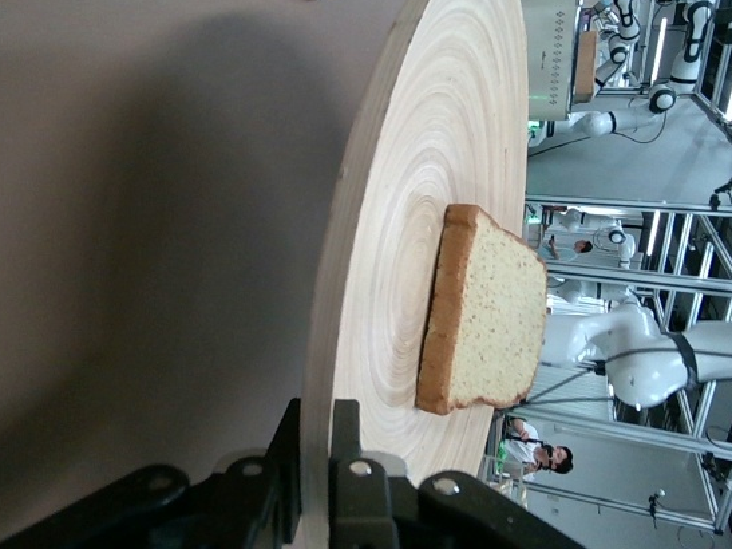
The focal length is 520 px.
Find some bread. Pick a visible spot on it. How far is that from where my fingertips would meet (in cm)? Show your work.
Where the fingertips would meet: at (320, 429), depth: about 16.4 cm
Bread: at (487, 307), depth: about 26.6 cm
Ahead = object depth - fingertip depth = 26.6 - 16.4 = 10.2 cm
Right of the fingertips: about 7.9 cm
Down from the fingertips: about -2.4 cm
Straight-line distance = sqrt(ahead^2 + right^2 + down^2) = sqrt(10.2^2 + 7.9^2 + (-2.4)^2) = 13.1 cm
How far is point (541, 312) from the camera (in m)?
0.320
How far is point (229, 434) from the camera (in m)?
0.283
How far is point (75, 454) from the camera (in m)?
0.186
